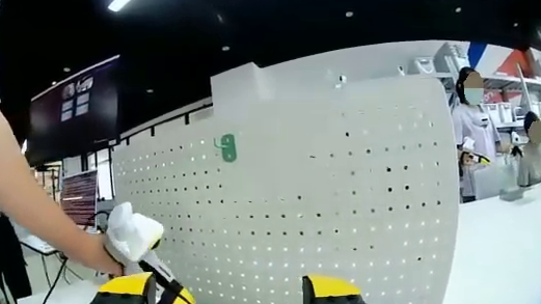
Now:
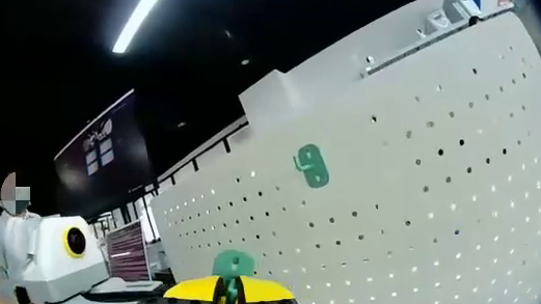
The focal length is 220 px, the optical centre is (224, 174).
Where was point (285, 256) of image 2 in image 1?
[199, 205]
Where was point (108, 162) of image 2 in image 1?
[81, 113]
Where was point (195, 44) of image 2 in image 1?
[185, 19]
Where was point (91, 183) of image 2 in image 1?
[61, 129]
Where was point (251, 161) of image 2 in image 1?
[191, 136]
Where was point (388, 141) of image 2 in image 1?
[278, 143]
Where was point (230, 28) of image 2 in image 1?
[224, 14]
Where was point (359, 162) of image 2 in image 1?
[256, 152]
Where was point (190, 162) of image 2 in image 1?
[149, 128]
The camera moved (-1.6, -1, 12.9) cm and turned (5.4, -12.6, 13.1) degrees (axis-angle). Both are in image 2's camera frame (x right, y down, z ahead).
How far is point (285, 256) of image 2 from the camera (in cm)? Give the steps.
Match in image 1: (199, 205)
Lens distortion: too large to triangulate
Depth ≈ 24.7 cm
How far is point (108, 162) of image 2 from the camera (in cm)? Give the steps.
Match in image 1: (81, 113)
Lens distortion: too large to triangulate
Depth ≈ 66.5 cm
